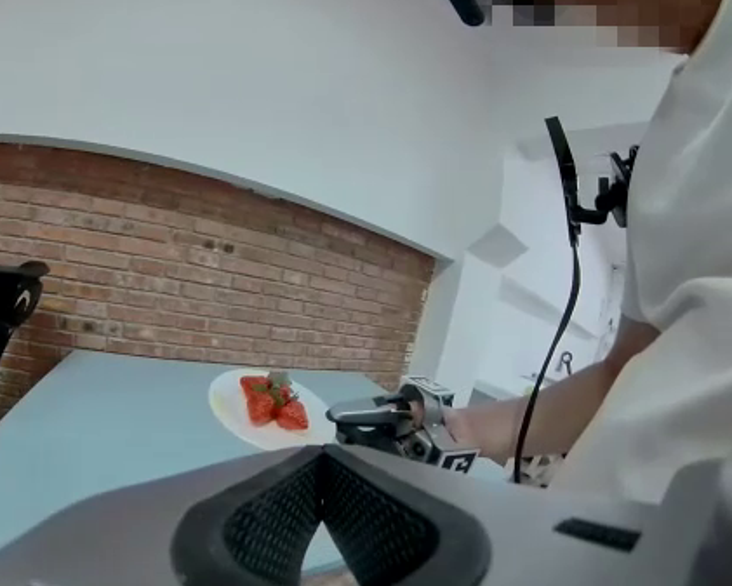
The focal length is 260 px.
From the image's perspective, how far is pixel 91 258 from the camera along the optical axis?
583 mm

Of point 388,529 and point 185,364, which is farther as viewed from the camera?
point 185,364

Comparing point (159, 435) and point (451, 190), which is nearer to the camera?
point (159, 435)

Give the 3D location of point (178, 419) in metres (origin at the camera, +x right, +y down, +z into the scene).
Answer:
(-0.437, 0.297, 0.475)

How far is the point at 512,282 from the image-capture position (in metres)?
1.80

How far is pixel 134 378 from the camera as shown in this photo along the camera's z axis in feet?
1.84

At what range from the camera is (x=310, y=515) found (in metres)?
0.08

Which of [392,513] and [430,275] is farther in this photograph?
[430,275]

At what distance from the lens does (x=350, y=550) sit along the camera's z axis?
7.4 cm

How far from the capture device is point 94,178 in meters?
0.56

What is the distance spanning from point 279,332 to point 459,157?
1269 mm

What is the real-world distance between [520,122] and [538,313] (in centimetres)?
153.8

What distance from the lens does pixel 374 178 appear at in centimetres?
103.6

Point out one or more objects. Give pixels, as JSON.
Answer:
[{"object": "plate", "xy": [233, 400]}]

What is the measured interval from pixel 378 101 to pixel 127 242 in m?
1.10

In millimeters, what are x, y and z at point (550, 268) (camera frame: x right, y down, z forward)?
(1621, -239, 2147)

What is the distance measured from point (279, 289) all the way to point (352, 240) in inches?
15.65

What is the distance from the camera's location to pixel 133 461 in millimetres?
302
